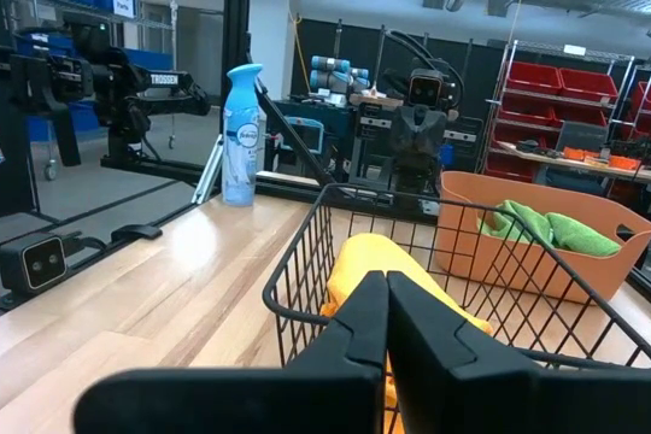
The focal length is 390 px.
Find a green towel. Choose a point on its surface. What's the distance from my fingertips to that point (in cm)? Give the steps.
Where the fingertips would meet: at (388, 286), depth ≈ 10.9 cm
Green towel: at (578, 236), depth ≈ 52.9 cm
Forward = object depth - fingertip depth = 52.9 - 10.9 = 42.0 cm
Right of the fingertips ≈ 29.8 cm
Down from the fingertips ≈ 0.5 cm
Total distance = sqrt(forward^2 + right^2 + down^2) = sqrt(42.0^2 + 29.8^2 + 0.5^2) = 51.5 cm
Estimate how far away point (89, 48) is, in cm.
67.7
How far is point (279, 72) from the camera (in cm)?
400.6
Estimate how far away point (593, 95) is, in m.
3.534
